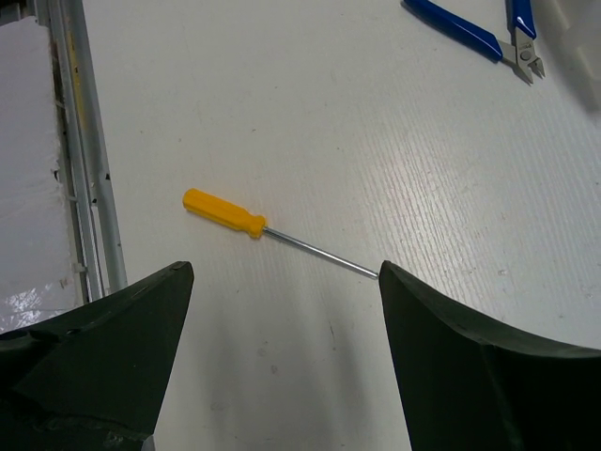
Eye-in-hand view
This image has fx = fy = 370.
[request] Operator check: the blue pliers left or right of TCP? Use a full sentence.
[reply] Relative to the gripper, the blue pliers are on the right.
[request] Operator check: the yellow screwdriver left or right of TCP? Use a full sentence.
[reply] Relative to the gripper, the yellow screwdriver is on the left.
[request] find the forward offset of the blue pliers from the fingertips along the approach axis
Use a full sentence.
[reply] For the fingertips to be even with the blue pliers, the arm must advance 19.4 cm.
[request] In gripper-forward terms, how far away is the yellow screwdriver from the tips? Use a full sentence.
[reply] The remaining forward travel before the fingers are even with the yellow screwdriver is 11.7 cm.
